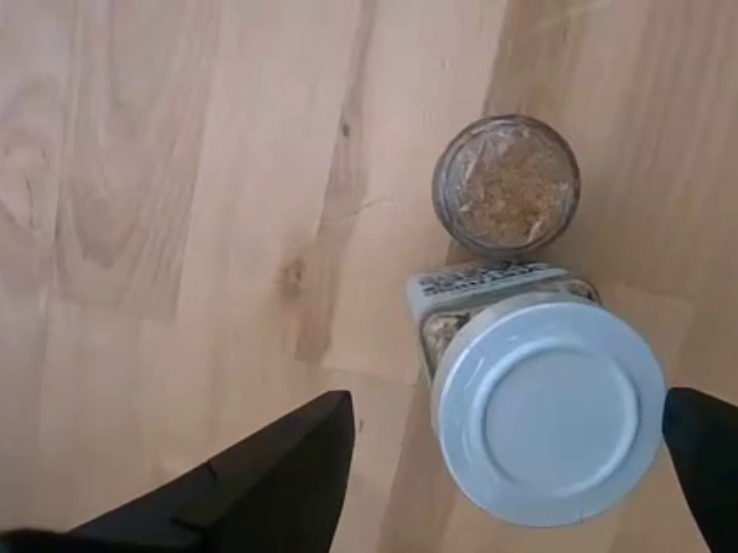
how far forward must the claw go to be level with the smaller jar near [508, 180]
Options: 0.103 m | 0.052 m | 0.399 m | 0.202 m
0.052 m
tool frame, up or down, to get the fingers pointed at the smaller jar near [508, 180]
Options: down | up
up
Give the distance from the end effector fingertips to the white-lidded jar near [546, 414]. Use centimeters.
1.0 cm.
